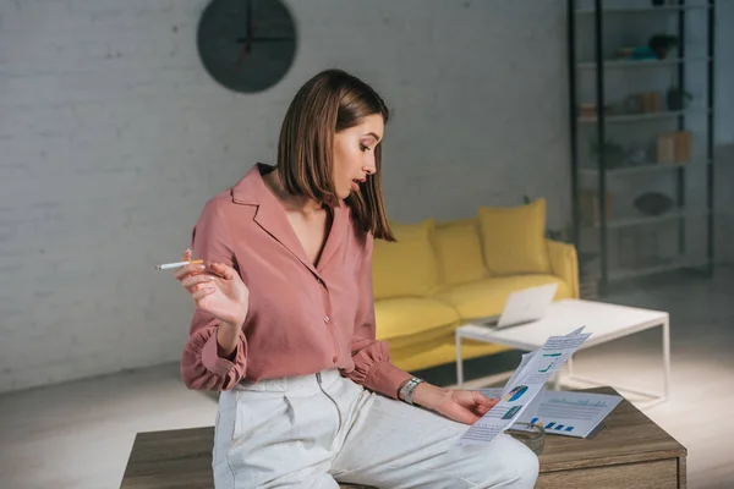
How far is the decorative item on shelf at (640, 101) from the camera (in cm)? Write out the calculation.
Edge pixels: (623, 104), (662, 101)
Actual span ≈ 26.6 cm
Span in pixels = √((662 - 623)² + (104 - 101)²) = 39 px
Focal length ≈ 1000 px
Depth = focal length · actual span / span in pixels = 1000 · 26.6 / 39 = 682.1 cm
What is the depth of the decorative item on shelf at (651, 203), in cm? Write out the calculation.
Edge pixels: (633, 204), (673, 202)
Actual span ≈ 27.9 cm
Span in pixels = √((673 - 633)² + (204 - 202)²) = 40 px
Depth = focal length · actual span / span in pixels = 1000 · 27.9 / 40 = 697.5 cm
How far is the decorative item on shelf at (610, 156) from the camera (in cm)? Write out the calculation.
Edge pixels: (590, 154), (625, 154)
Actual span ≈ 23.4 cm
Span in pixels = 625 - 590 = 35 px
Depth = focal length · actual span / span in pixels = 1000 · 23.4 / 35 = 668.6 cm
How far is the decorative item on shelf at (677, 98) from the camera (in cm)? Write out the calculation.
Edge pixels: (666, 98), (692, 98)
Actual span ≈ 18.4 cm
Span in pixels = 692 - 666 = 26 px
Depth = focal length · actual span / span in pixels = 1000 · 18.4 / 26 = 707.7 cm
